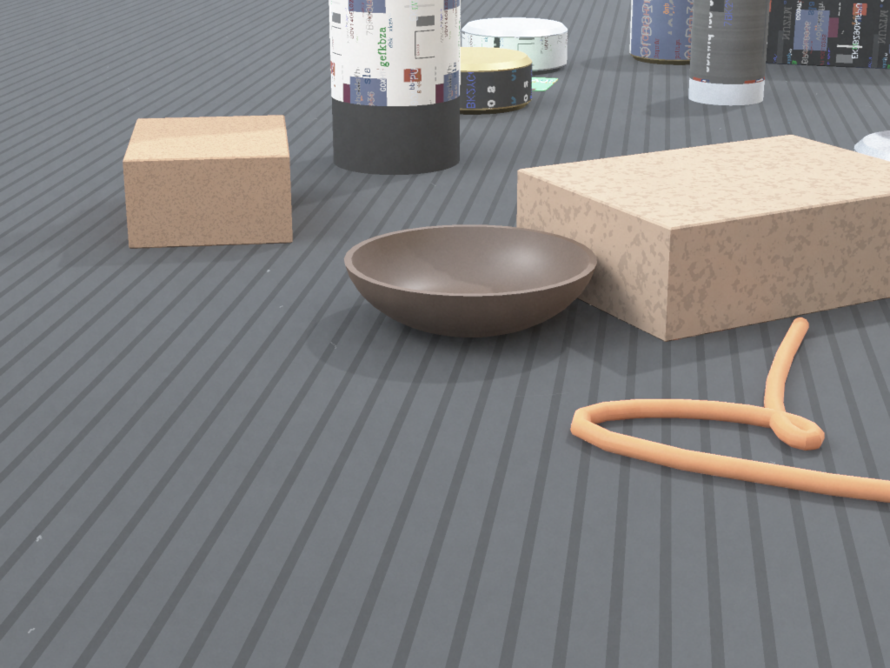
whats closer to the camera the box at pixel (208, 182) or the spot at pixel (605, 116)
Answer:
The box at pixel (208, 182)
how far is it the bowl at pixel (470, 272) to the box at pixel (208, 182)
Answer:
14.7 centimetres
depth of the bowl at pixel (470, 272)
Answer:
66.4 centimetres
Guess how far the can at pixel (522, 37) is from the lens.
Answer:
118.7 centimetres
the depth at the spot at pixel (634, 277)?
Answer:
61.6 centimetres
